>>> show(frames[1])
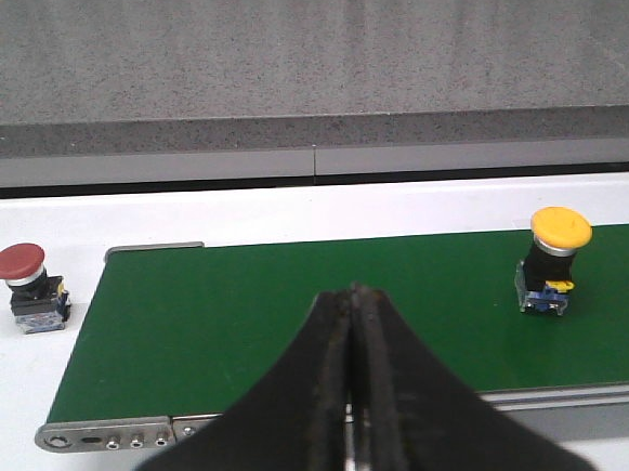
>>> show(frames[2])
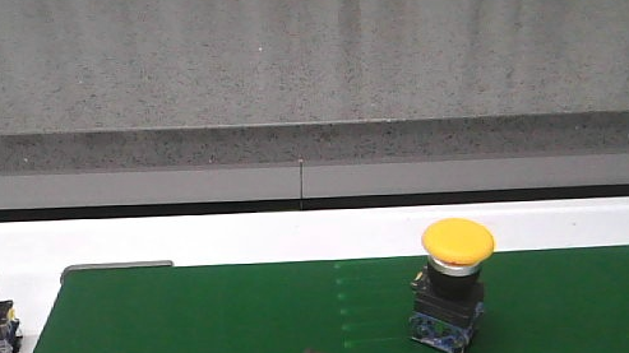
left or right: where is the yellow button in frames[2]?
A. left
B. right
B. right

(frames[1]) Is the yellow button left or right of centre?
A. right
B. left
A. right

